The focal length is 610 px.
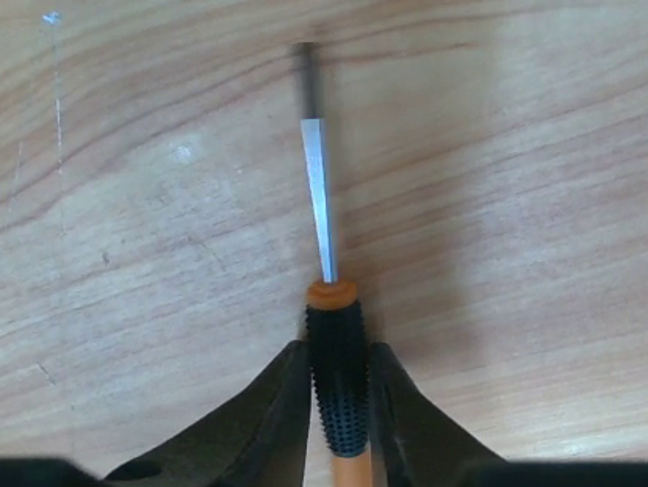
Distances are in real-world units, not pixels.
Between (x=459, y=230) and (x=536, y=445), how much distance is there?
65mm

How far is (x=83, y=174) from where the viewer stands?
139mm

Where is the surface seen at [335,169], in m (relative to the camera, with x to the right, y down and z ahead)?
(0.003, -0.015, 0.131)

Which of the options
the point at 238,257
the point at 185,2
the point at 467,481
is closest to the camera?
the point at 467,481

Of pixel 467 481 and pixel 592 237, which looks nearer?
pixel 467 481

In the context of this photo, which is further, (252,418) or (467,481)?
(252,418)

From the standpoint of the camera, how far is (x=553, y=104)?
4.70 inches

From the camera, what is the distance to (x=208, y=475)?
71 millimetres

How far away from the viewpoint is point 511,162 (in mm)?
125

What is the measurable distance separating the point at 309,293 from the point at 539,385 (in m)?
0.062

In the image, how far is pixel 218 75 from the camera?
12.6 cm

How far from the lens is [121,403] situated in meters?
0.166

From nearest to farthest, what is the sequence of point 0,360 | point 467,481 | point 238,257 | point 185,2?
1. point 467,481
2. point 185,2
3. point 238,257
4. point 0,360

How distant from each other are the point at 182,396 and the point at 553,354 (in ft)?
0.315

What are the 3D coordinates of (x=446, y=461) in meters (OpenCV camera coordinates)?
(0.016, 0.028, 0.076)

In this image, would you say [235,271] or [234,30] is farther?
[235,271]

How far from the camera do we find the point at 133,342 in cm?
15.7

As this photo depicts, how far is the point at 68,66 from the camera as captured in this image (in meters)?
0.130

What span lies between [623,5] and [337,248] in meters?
0.074

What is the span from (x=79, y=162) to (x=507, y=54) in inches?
3.67

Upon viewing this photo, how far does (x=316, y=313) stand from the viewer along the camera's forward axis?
0.137m

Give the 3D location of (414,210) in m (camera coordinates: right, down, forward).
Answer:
(0.020, -0.007, 0.132)
